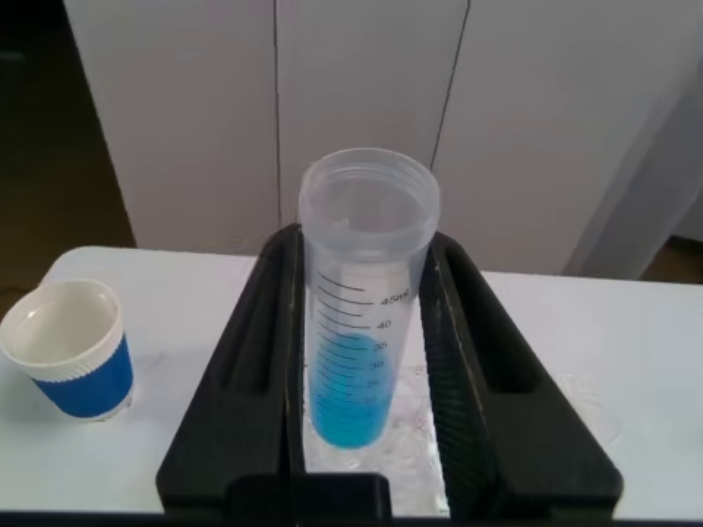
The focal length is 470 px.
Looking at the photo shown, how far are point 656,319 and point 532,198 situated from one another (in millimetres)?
660

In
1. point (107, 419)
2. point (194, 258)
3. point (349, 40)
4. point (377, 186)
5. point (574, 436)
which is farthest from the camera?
point (349, 40)

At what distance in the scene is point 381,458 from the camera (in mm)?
303

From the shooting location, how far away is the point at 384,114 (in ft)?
3.736

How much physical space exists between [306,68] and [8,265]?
1215 mm

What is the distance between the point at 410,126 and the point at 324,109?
21.4 centimetres

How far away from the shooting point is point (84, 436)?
339 mm

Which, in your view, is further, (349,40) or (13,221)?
(13,221)

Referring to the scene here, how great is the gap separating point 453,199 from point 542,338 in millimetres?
799

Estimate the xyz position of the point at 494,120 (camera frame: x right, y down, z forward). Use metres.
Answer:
(0.302, -0.305, 1.033)

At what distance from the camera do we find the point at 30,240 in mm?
1572

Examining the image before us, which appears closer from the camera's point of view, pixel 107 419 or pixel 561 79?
pixel 107 419

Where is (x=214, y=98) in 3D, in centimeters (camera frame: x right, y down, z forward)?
(-30.5, -36.7, 102.8)

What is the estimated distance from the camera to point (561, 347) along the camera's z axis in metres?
0.440

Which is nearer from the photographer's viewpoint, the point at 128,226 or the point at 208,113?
the point at 208,113

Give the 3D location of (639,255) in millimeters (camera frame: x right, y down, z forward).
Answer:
(740, -21, 1277)

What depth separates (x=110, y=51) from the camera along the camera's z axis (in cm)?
86.8

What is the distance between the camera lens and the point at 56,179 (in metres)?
1.829

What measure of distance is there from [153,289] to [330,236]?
393 mm

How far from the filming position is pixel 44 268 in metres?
1.483

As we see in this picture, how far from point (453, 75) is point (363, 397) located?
100.7 centimetres

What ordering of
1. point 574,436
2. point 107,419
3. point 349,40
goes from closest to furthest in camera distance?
point 574,436, point 107,419, point 349,40

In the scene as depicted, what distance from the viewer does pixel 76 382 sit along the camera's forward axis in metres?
0.302
